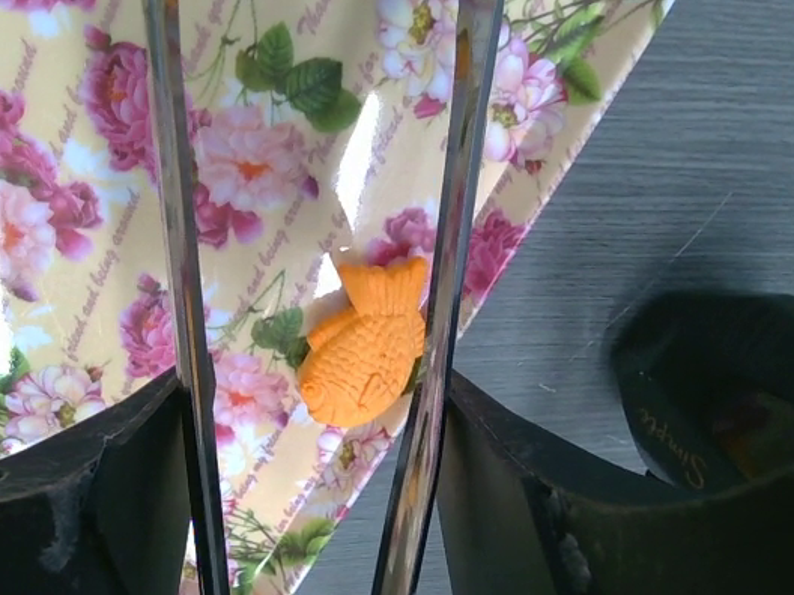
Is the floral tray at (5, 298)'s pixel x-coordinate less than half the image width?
Yes.
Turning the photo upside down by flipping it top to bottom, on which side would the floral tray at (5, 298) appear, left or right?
Left.
